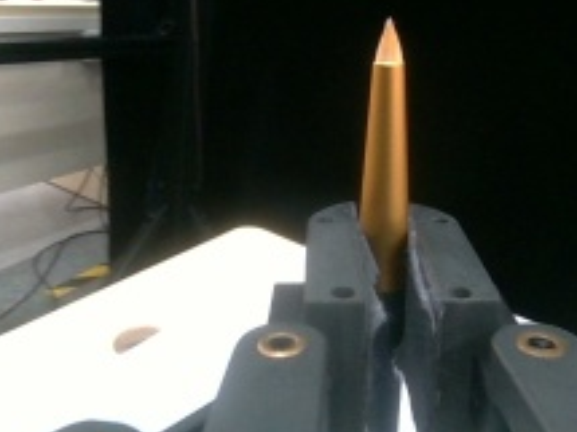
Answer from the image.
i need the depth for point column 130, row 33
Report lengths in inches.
51.9 in

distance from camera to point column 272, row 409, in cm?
5.9 cm

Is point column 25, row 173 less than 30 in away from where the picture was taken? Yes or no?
No

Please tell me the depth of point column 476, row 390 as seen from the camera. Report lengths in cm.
7.9 cm

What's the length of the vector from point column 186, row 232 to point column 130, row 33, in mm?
551 mm

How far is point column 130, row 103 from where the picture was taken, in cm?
139.4 cm

